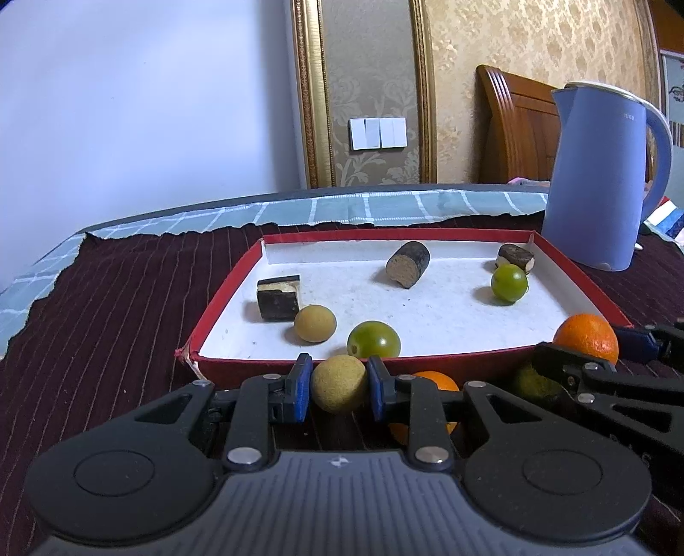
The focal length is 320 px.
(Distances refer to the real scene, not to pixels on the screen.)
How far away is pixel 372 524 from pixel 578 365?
0.13 meters

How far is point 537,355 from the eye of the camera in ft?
0.49

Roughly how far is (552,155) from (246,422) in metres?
1.35

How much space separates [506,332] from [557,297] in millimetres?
88

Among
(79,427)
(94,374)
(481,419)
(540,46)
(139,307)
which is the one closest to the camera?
(481,419)

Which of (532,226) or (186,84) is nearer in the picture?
(532,226)

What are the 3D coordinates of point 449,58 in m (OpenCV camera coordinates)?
(0.361, -0.737, 0.818)

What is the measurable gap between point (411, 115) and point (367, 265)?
0.71m

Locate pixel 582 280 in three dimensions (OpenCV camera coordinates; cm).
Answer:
(22.5, -0.4, 23.4)

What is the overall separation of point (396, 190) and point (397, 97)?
420 mm

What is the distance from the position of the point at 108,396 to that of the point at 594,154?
0.54 meters

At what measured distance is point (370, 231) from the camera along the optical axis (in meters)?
0.33

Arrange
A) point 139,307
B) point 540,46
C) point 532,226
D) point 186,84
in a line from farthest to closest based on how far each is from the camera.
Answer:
point 540,46 → point 186,84 → point 532,226 → point 139,307

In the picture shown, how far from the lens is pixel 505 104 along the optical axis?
2.785 ft

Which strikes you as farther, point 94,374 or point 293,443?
point 94,374

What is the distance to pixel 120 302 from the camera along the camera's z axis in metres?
0.31

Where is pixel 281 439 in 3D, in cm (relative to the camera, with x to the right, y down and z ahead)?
(-3.3, 9.0, 16.9)

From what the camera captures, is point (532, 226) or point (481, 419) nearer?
point (481, 419)

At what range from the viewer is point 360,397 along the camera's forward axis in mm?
126

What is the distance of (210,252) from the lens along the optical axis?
1.294ft

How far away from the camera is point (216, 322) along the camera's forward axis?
23.0 cm

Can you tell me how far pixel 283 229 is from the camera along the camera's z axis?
0.44 metres

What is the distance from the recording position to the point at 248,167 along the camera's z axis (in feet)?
2.82
